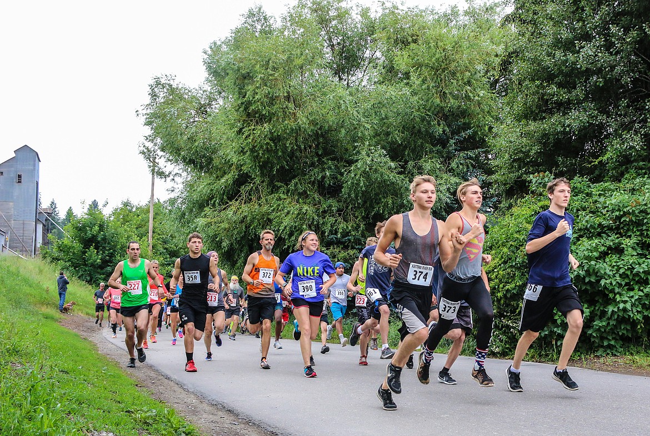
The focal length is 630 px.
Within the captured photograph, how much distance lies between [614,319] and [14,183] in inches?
2673

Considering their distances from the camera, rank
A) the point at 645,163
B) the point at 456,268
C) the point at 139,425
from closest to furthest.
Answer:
1. the point at 139,425
2. the point at 456,268
3. the point at 645,163

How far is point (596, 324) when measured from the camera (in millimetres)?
10039

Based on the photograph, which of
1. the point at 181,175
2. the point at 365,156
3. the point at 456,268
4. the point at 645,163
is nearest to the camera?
the point at 456,268

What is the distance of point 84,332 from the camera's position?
21438 mm

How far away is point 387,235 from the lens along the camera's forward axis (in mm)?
6438

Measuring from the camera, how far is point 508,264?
1177 cm

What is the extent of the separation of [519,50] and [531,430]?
47.9 feet

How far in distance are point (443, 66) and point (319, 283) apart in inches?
684

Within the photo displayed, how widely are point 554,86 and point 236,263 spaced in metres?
14.7

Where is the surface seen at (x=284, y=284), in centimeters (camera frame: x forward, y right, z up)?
(934, -61, -99)

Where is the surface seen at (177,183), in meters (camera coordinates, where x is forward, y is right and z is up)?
(35.06, -8.24, 1.92)

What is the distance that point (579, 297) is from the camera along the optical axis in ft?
34.6

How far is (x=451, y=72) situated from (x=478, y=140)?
294 centimetres

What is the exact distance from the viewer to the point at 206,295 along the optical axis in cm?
1050

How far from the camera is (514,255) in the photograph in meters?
11.7

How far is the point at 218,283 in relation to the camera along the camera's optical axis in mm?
10883

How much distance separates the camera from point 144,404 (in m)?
6.61

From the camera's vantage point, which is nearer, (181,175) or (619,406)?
(619,406)

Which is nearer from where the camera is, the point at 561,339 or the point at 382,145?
the point at 561,339

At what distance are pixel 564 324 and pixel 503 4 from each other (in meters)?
21.9

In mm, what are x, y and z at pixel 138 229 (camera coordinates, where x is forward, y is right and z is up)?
(77688, -23059, -1375)

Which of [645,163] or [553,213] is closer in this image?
[553,213]
